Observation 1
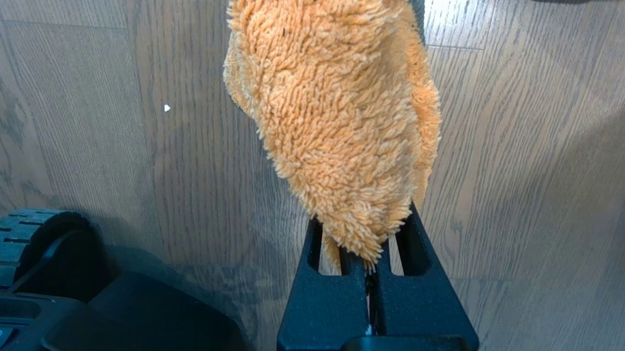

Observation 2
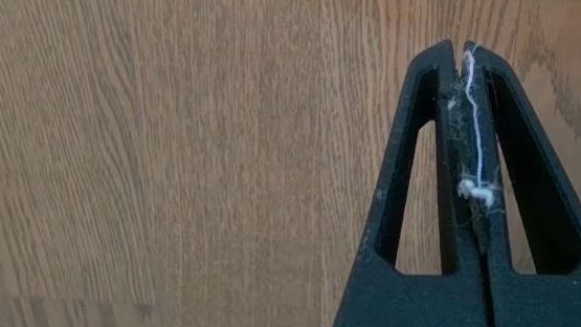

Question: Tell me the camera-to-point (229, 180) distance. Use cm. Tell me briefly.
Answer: It's about 51.4 cm away.

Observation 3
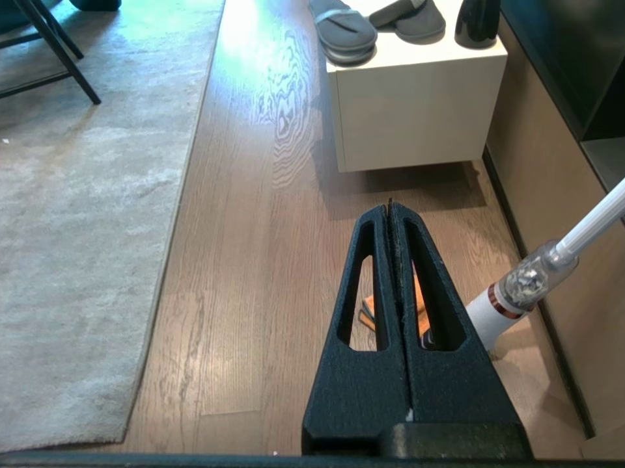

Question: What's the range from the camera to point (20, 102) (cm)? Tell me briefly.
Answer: It's about 166.0 cm away.

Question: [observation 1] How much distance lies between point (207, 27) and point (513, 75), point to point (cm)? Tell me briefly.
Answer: Close to 33.8 cm.

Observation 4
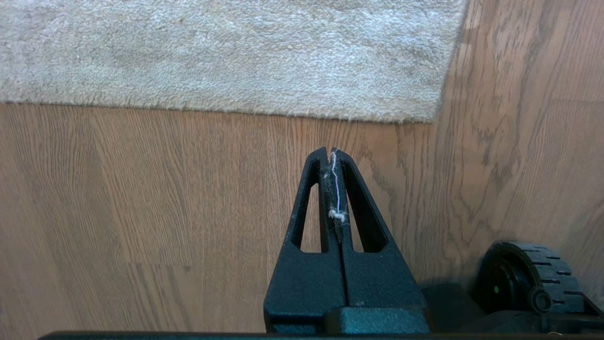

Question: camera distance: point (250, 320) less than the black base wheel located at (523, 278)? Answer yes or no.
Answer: no

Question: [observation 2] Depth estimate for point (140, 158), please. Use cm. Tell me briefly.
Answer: Somewhere near 51.8 cm.

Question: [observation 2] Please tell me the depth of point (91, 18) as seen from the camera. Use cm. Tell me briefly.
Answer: The depth is 47.0 cm.

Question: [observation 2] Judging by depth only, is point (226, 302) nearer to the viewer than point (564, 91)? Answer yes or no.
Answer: no

